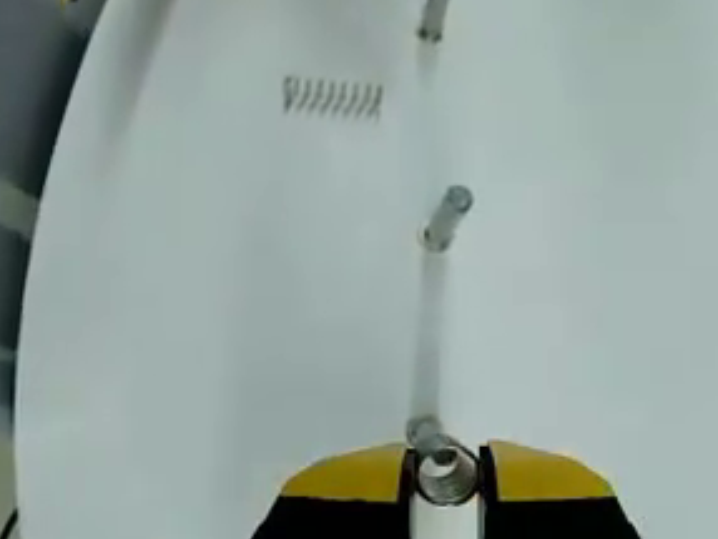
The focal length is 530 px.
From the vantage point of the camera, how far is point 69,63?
0.959 feet

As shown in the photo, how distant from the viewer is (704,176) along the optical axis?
26.7cm

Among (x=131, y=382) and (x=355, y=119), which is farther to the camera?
(x=355, y=119)

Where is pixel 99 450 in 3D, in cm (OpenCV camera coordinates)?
(-13.0, 9.1, 23.0)

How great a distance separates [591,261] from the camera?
0.26m

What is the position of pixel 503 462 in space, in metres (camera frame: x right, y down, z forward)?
(0.028, 0.039, 0.099)

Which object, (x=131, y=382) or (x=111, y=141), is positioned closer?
(x=131, y=382)

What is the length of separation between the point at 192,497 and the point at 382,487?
0.571 ft

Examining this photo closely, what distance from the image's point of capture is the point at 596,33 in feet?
0.93

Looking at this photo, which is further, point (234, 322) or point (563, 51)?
point (563, 51)

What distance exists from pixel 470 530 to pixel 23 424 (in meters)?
0.23

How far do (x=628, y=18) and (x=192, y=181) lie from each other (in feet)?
0.95

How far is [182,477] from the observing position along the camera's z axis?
0.753 feet

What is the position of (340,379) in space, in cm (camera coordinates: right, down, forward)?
(-0.9, 5.1, 24.1)

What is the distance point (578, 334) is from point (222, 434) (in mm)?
178

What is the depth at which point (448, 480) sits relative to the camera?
121mm

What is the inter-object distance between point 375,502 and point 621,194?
0.24 m

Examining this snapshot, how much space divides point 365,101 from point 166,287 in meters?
0.14

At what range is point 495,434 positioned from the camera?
237 mm

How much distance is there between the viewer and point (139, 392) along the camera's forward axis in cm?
23.7

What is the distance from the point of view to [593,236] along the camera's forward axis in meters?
0.26
